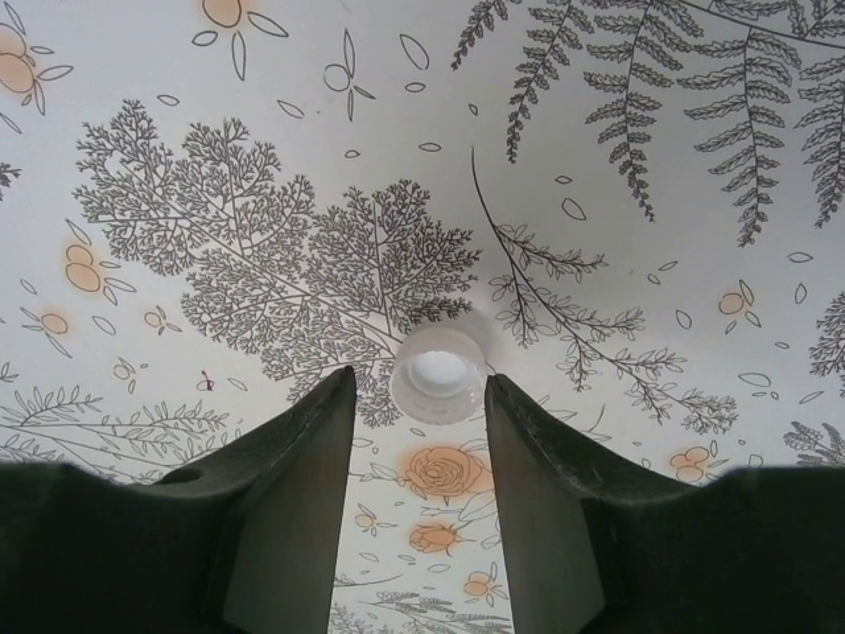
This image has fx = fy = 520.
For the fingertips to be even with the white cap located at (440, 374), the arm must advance 1.5 cm.
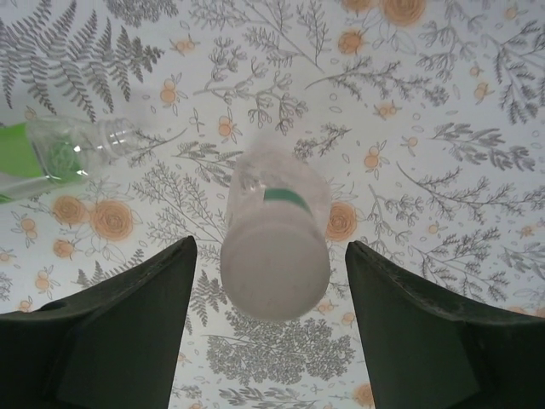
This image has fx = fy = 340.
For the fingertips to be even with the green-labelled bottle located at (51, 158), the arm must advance 10.6 cm.
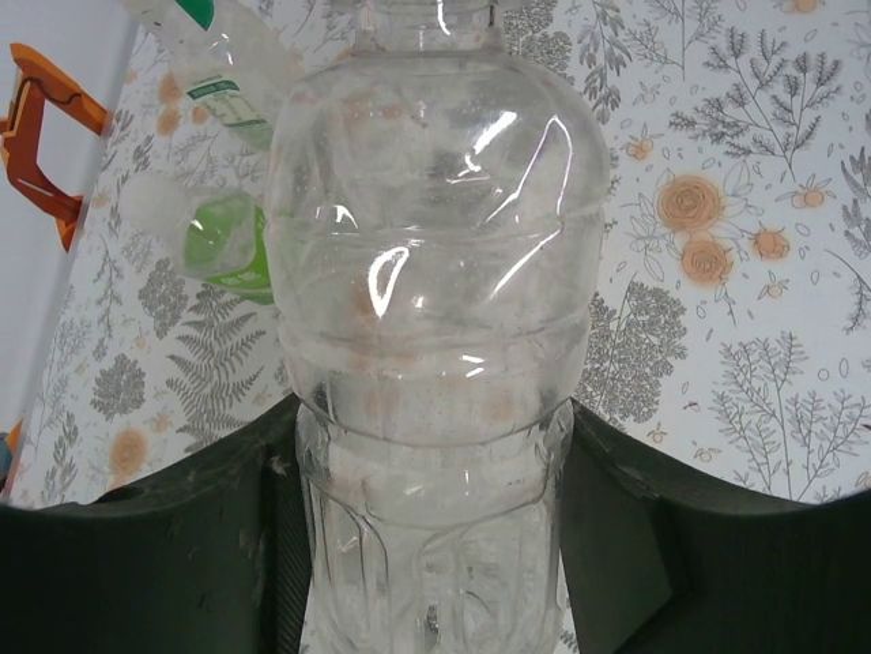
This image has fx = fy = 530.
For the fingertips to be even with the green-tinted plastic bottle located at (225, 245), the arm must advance 16.8 cm.
